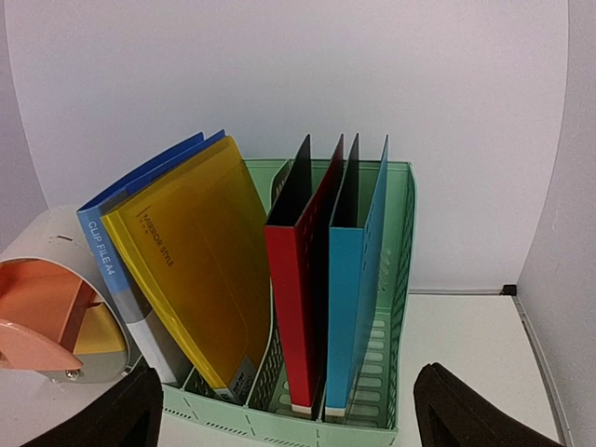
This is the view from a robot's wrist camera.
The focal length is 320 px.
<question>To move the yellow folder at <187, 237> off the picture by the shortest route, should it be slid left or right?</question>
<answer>Left</answer>
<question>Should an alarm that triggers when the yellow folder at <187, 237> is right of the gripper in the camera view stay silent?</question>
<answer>Yes</answer>
